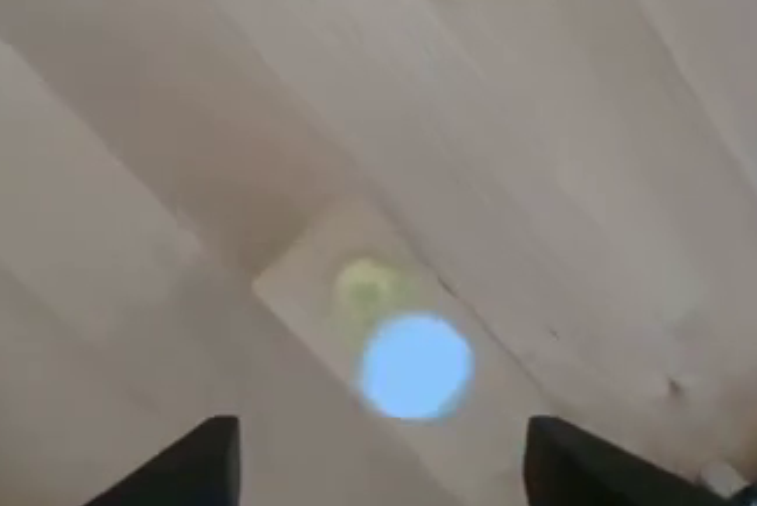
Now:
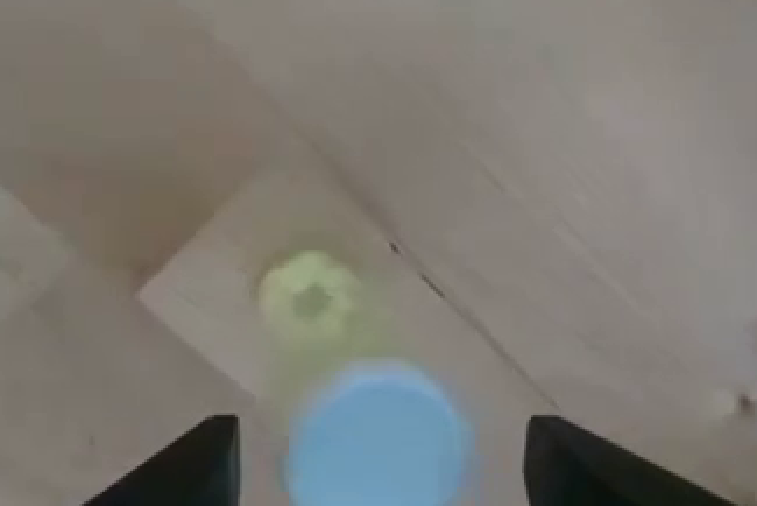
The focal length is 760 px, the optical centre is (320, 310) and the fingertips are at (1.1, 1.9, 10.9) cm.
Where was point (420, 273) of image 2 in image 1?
[439, 278]
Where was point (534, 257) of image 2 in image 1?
[517, 268]
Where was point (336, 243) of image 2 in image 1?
[383, 254]
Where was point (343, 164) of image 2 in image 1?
[391, 200]
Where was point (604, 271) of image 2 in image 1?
[567, 280]
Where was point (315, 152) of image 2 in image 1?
[369, 187]
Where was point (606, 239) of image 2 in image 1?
[567, 257]
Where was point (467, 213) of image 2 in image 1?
[472, 236]
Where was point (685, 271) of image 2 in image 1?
[625, 285]
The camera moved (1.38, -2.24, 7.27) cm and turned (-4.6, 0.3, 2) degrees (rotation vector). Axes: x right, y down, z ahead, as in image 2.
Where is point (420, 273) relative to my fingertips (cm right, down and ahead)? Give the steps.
In image 1: (439, 278)
Lens distortion: small
With the camera's turn undone = (439, 278) rotated by (4.6, -0.3, -2) degrees = (433, 212)
Parallax in y = 212 - 273 = -61 px
Pixels from centre = 212 - 310 = -98 px
Depth = (focal length × move down - pixels from centre × move ahead) / parallax = (760 × (-2.24) - (-98) × 7.27) / (-61) = (-1702.4 - (-712.46)) / (-61) = -989.94 / (-61) = 16.2 cm
Right of the camera = (x - centre x) × depth / focal length = (420 - 320) × 16.2 / 760 = 2.1 cm
Down from the camera = (y - centre y) × depth / focal length = (273 - 310) × 16.2 / 760 = -0.8 cm
From the fingertips = (right, down, depth) - fingertips = (2.1, -0.8, 16.2) - (1.1, 1.9, 10.9) = (1.0, -2.7, 5.3) cm
Would closing now pinch that exact spot? no
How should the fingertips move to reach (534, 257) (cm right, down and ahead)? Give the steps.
In image 1: (517, 268)
Lens distortion: small
With the camera's turn undone = (517, 268) rotated by (4.6, -0.3, -2) degrees = (512, 200)
Parallax in y = 200 - 257 = -57 px
Pixels from centre = 200 - 310 = -110 px
Depth = (focal length × move down - pixels from centre × move ahead) / parallax = (760 × (-2.24) - (-110) × 7.27) / (-57) = (-1702.4 - (-799.7)) / (-57) = -902.7 / (-57) = 15.8 cm
Right of the camera = (x - centre x) × depth / focal length = (534 - 320) × 15.8 / 760 = 4.4 cm
Down from the camera = (y - centre y) × depth / focal length = (257 - 310) × 15.8 / 760 = -1.1 cm
From the fingertips = (right, down, depth) - fingertips = (4.4, -1.1, 15.8) - (1.1, 1.9, 10.9) = (3.3, -3.0, 4.9) cm
Would closing now pinch that exact spot? no
